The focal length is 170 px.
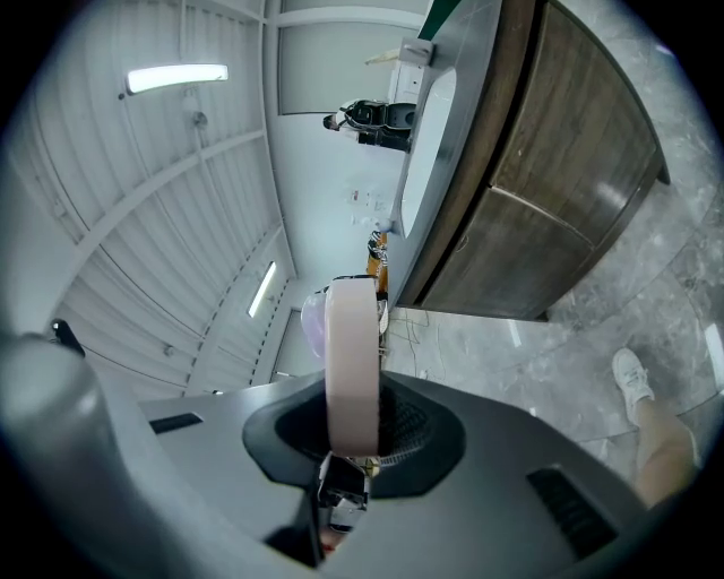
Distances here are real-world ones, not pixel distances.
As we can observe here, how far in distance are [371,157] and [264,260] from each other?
299.8 centimetres

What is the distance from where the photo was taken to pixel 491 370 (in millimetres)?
832

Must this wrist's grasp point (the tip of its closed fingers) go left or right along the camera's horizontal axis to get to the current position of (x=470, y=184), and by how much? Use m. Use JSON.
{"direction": "right", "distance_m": 0.189}

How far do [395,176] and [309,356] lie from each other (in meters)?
4.433

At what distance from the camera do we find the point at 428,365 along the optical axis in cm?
165.2

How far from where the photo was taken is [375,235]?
3.451 meters

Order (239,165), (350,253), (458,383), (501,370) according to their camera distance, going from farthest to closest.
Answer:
1. (350,253)
2. (239,165)
3. (458,383)
4. (501,370)

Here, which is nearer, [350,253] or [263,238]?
[263,238]

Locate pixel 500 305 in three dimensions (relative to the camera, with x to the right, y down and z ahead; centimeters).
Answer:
(46.7, 6.4, 47.6)

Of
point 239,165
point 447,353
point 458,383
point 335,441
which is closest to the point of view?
point 335,441

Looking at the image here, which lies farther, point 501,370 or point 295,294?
point 295,294

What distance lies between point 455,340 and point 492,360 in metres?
0.452

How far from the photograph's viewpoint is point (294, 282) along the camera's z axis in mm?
5035

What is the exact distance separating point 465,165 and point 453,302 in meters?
0.384

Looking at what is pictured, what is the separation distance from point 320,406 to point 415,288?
412 mm

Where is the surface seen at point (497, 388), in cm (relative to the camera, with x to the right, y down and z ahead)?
(78.9, 59.1, 74.3)

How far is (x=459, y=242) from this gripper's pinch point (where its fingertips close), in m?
0.345

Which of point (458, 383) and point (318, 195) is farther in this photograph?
point (318, 195)

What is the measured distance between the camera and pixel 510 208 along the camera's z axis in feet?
0.821

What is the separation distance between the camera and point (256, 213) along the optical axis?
2.795 metres

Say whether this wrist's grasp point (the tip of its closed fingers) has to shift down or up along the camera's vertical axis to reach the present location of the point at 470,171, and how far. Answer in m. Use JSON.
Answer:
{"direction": "up", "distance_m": 0.238}

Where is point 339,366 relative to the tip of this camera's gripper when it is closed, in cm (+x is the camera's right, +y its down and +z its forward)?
(-0.3, -1.7, -3.4)

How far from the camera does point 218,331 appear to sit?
6.609ft

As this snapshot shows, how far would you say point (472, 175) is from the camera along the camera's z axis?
0.218 m

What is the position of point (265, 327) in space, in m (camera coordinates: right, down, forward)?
(-2.393, 1.010, 3.844)

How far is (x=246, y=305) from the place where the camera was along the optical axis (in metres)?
2.954

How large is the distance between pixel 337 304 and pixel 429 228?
0.295 m
